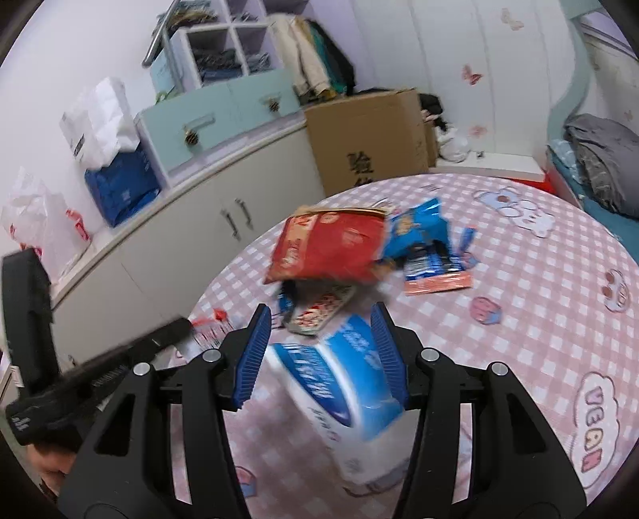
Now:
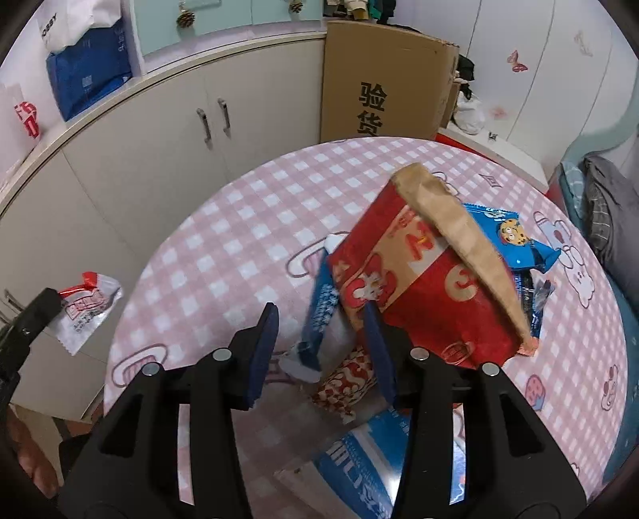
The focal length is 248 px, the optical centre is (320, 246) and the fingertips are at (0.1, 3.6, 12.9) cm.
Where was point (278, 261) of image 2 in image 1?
[271, 296]
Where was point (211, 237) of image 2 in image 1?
[232, 290]
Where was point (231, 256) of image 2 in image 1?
[243, 298]
